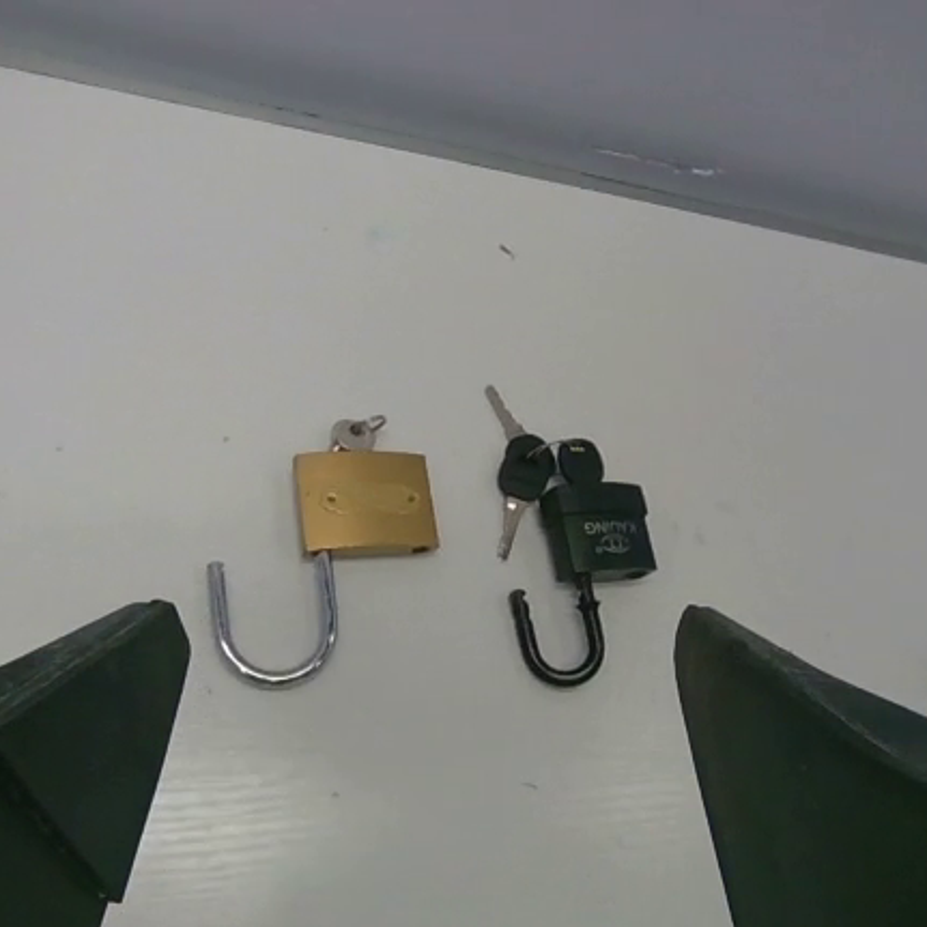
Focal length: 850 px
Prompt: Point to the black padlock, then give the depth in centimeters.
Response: <596, 534>, 42.8 centimetres

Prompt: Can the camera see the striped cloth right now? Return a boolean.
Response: False

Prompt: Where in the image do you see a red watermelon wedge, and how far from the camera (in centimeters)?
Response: Not in frame

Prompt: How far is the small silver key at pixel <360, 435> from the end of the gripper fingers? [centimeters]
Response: 29.7

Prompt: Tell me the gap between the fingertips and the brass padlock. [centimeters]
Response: 25.9

